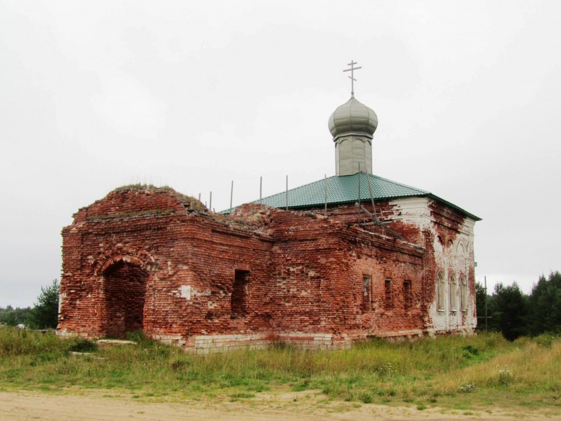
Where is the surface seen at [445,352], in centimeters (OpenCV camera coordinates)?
(447, 386, 1590)

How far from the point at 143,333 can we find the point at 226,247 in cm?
274

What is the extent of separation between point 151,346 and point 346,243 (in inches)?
218

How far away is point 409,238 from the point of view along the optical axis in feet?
66.8

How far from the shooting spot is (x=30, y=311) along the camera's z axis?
2508 centimetres

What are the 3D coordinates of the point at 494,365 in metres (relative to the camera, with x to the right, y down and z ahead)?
(4.32, 3.13, 11.82)

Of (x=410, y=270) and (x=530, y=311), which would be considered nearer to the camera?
(x=410, y=270)

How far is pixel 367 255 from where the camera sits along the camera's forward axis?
15.9 m

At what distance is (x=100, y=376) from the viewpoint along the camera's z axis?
10.3 m

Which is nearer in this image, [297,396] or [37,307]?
[297,396]

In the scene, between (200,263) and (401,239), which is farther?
(401,239)

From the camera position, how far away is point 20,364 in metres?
11.1

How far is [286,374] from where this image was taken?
10875 millimetres

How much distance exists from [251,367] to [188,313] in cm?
208

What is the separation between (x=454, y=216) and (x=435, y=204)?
7.42 ft

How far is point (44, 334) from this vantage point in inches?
537

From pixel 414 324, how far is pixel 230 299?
7.33 m

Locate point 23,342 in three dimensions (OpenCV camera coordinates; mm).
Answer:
(-5495, 2829, 12531)

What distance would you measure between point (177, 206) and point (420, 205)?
1016 cm

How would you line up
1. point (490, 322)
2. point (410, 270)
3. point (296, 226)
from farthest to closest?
point (490, 322), point (410, 270), point (296, 226)

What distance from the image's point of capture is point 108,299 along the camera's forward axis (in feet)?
46.3

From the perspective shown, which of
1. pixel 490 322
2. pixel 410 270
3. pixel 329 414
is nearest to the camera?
pixel 329 414

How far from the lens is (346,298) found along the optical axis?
48.3 ft
